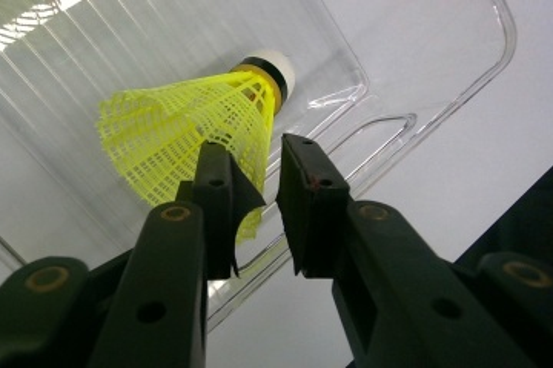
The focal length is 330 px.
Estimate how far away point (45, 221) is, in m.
0.147
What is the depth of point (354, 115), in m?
0.182
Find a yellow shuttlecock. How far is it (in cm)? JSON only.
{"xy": [218, 109], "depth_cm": 11.8}
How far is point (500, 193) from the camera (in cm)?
21.6
